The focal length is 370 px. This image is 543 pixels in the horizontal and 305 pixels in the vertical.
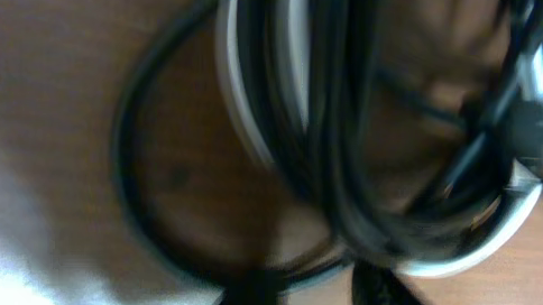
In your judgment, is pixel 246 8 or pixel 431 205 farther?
pixel 431 205

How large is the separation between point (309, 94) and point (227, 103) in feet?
0.076

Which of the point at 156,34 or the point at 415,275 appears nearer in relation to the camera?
the point at 156,34

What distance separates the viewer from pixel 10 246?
8.7cm

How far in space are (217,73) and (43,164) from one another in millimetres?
44

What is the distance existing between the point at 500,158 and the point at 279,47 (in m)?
0.075

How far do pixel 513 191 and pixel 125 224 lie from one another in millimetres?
111

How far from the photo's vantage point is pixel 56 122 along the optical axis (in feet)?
0.279

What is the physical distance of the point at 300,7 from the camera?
81 mm

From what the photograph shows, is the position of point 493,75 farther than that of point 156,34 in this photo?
Yes

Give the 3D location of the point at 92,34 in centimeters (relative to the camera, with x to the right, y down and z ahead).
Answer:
(-3.9, -2.6, 8.4)

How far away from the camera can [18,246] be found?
0.088 m

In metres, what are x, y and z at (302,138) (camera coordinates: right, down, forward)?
(0.008, -0.003, 0.088)

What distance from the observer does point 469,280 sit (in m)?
0.138

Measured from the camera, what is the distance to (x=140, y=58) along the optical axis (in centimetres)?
8.7

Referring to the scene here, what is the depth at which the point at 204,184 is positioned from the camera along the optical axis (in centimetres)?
9.8

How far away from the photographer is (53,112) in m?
0.084

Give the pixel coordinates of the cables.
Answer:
(392, 116)
